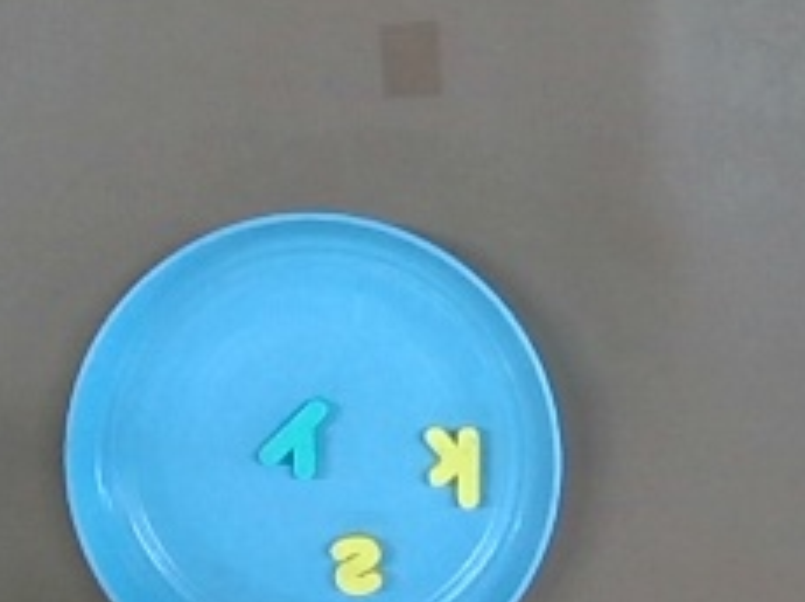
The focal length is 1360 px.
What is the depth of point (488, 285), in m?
0.56
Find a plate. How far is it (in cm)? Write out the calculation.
Position in the image: (169, 579)
Endpoints: (64, 460), (565, 460)
Apparent size = 565 - 64 = 501 px
Physical size: about 20.1 cm
Distance from the camera = focal length * physical size / apparent size = 1360 * 20.1 / 501 = 54.6 cm
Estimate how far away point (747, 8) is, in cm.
55.0
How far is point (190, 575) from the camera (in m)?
0.56
